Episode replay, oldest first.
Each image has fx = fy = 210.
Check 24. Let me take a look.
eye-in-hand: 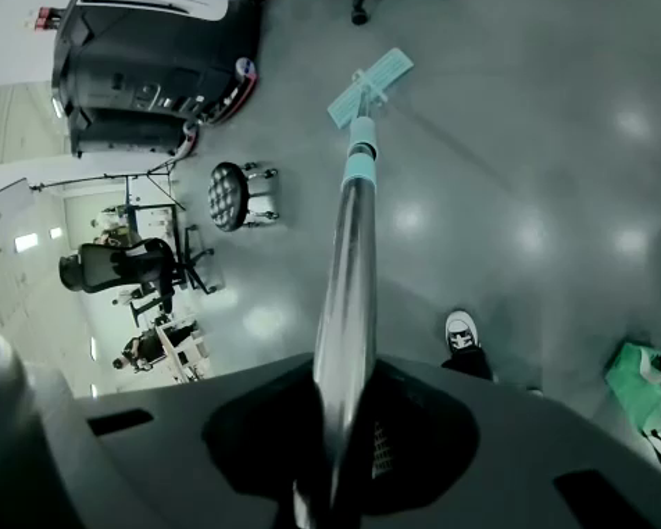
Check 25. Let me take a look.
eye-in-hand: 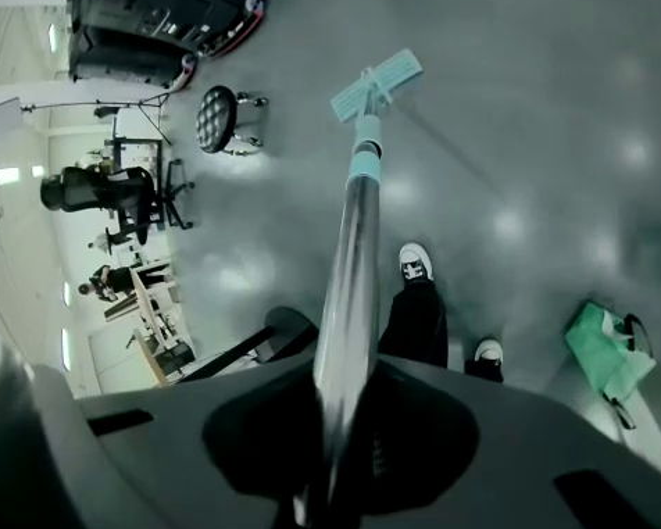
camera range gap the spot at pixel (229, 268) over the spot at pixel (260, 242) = 30.3 cm
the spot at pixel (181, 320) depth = 295.5 cm
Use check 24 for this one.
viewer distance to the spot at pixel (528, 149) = 39.6 cm
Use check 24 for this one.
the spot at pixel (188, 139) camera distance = 138.9 cm
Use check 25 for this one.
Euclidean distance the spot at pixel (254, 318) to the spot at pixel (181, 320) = 236.9 cm
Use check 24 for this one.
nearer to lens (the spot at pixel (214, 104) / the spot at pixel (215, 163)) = the spot at pixel (214, 104)
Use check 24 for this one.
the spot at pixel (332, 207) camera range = 84.5 cm
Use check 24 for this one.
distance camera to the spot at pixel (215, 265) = 167.7 cm
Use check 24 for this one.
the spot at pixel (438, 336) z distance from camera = 71.8 cm
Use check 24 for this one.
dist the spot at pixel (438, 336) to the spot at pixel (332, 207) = 66.0 cm
